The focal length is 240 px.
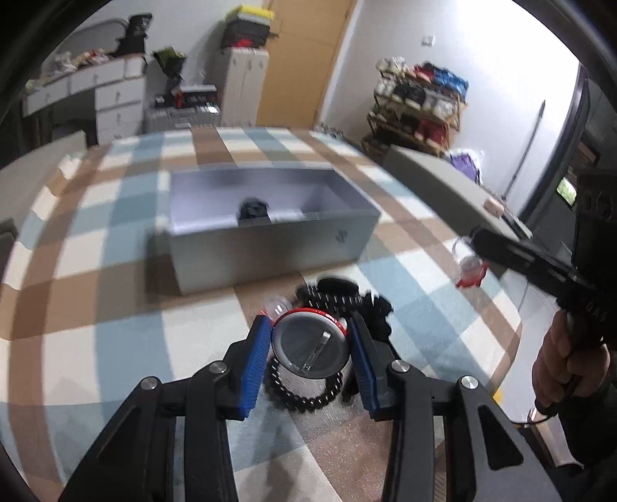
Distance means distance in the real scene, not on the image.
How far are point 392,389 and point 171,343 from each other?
14.6 cm

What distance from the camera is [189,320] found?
15.9 centimetres

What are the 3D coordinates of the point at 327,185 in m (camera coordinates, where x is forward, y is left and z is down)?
(0.273, -0.023, -0.094)

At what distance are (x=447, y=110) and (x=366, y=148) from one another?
2.472 feet

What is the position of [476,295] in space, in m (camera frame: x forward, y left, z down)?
(0.270, -0.235, 0.044)

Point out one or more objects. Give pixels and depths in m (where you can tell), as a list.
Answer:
- round badge (310, 343): 0.114 m
- checked tablecloth (115, 347): 0.122 m
- black bead bracelet (303, 402)

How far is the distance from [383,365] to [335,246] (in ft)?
0.47

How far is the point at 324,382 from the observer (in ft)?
0.50

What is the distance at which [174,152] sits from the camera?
0.35 meters

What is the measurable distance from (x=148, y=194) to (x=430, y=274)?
14.91 inches

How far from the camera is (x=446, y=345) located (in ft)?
0.65

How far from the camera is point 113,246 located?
181mm

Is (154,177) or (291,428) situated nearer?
(291,428)

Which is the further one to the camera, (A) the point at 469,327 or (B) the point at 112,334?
(A) the point at 469,327

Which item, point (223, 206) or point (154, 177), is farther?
point (154, 177)

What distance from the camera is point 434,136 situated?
1186 mm

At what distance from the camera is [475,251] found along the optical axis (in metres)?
0.12

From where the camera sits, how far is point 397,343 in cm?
19.0
